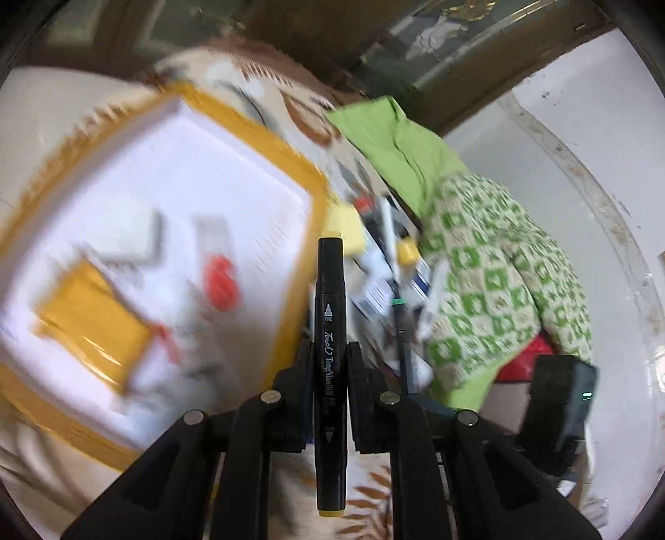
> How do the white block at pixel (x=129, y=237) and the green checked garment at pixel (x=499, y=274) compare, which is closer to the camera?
The white block
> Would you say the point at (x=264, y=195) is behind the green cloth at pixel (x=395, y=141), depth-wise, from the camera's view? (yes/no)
No
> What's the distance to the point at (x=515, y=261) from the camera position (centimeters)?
37.2 cm
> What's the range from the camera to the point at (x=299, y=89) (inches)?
17.3 in
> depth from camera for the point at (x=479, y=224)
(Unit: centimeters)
40.3 cm
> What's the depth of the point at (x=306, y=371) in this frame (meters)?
0.096 m
